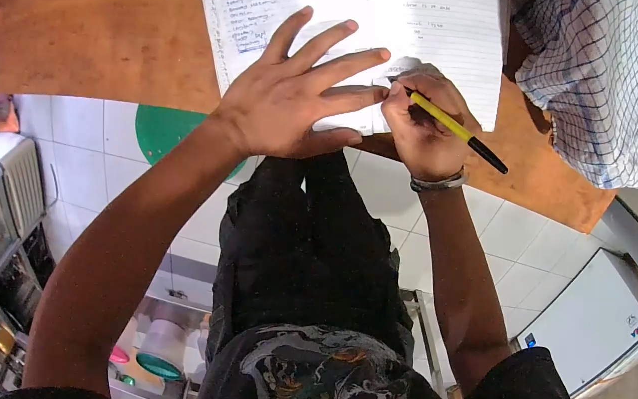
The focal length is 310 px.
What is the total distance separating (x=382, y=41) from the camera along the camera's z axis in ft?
0.913

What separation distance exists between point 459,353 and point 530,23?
422 millimetres

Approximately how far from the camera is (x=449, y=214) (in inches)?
12.98

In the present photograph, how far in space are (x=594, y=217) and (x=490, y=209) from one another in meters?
1.011

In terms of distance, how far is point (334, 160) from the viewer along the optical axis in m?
0.844

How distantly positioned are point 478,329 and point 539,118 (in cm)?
28.5

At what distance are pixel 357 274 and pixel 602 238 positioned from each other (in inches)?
72.96

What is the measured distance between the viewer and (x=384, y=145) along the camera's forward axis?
33.7 centimetres

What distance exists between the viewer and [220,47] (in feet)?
0.907

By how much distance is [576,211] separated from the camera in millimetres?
383

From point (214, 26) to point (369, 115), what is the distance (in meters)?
0.190

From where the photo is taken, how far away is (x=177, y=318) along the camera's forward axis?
1331 millimetres

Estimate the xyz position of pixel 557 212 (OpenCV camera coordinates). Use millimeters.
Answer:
(381, 11, 386)

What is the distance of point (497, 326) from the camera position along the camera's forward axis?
12.81 inches

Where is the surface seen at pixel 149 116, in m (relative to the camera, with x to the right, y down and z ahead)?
(-0.453, -0.230, 0.715)

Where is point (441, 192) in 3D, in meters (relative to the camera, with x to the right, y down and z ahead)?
(0.136, -0.010, 0.326)

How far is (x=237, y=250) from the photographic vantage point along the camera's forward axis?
55.6cm
